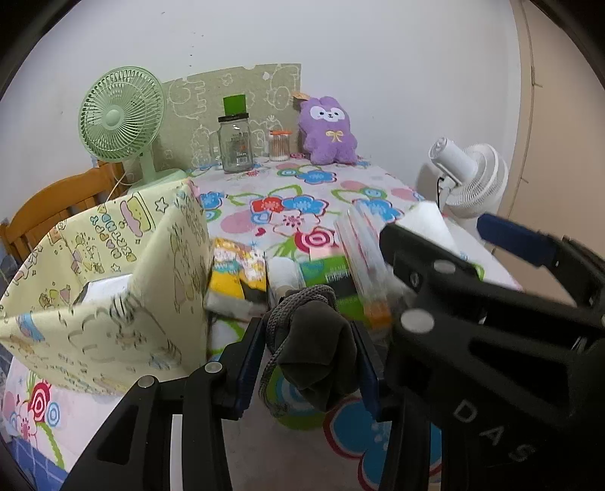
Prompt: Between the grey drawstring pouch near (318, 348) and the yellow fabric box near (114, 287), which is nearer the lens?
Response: grey drawstring pouch

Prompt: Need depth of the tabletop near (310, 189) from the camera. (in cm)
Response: 39.4

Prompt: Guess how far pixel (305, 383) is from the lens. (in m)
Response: 0.083

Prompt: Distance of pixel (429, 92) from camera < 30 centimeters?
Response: no

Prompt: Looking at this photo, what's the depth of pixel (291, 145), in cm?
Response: 61.5

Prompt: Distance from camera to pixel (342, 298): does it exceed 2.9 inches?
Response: yes

